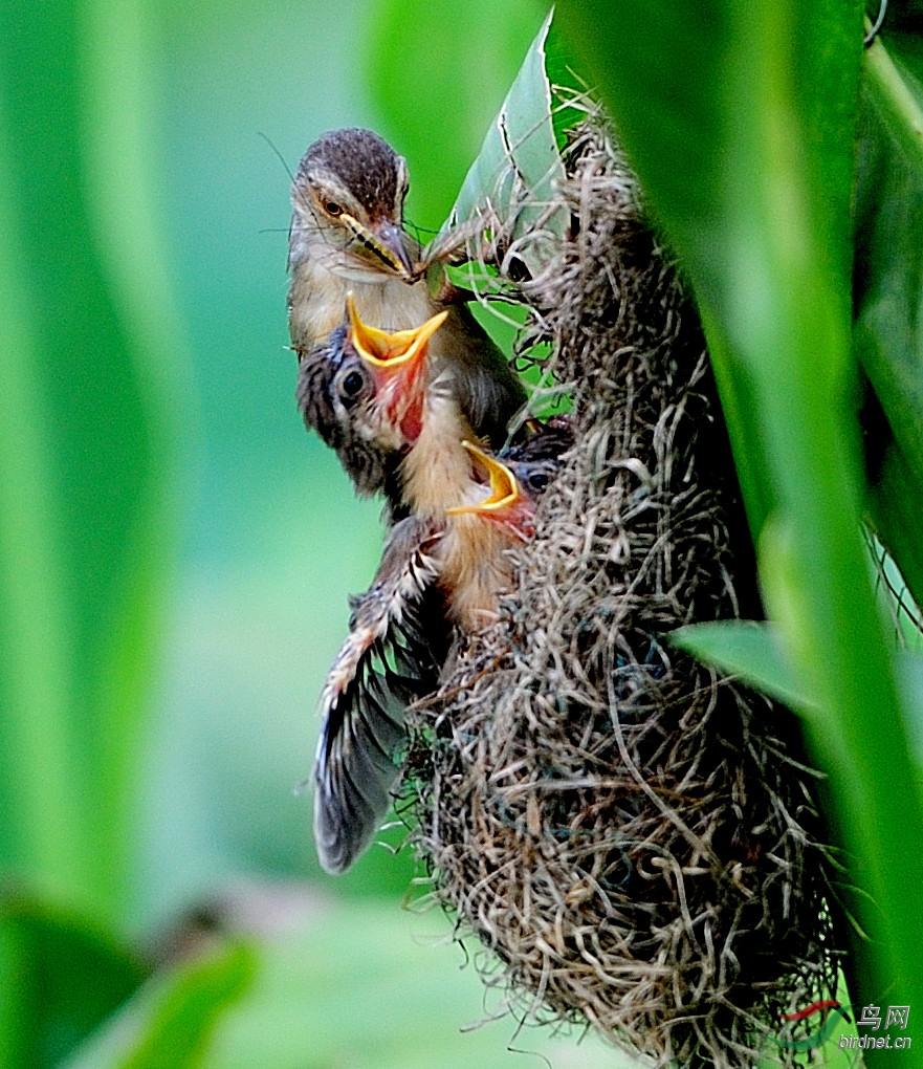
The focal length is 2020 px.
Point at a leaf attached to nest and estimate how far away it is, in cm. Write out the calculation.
Position in the image: (514, 166)
Edge pixels: (526, 266), (549, 14)
Size in pixels = √((549 - 526)² + (266 - 14)²) = 253 px
True size ≈ 3.6 cm
Distance from the camera = focal length · true size / size in pixels = 2020 · 3.6 / 253 = 28.7 cm
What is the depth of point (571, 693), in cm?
28.2
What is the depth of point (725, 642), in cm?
20.3
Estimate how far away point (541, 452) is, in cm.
31.1
